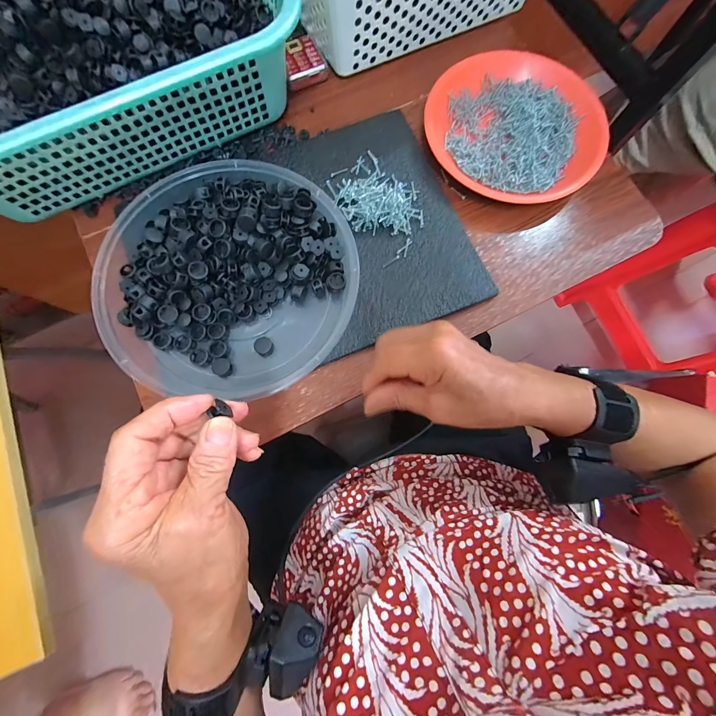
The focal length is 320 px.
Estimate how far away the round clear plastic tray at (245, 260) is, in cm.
30.2
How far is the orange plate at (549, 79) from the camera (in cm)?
35.5
